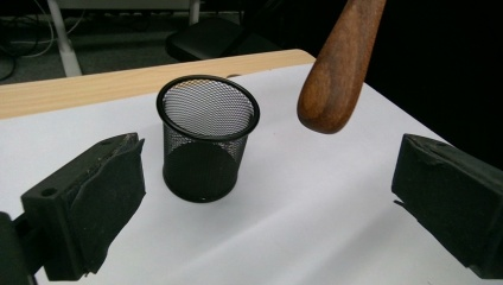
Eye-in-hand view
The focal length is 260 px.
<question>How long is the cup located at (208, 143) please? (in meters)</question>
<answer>0.126 m</answer>
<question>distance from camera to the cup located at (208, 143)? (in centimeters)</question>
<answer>20.2 cm</answer>
